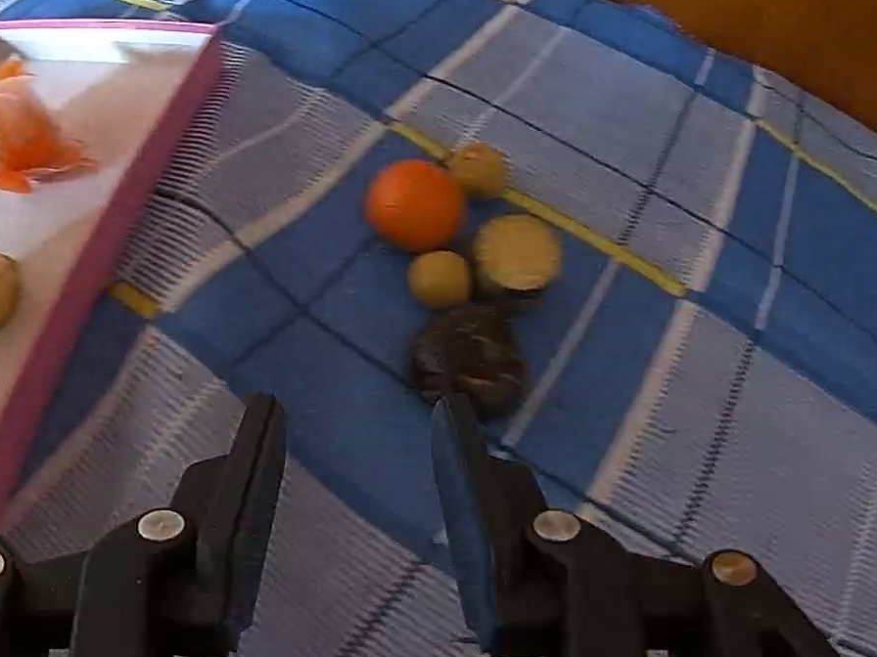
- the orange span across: 4.0 cm
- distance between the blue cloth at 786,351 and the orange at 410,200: 18.8 cm
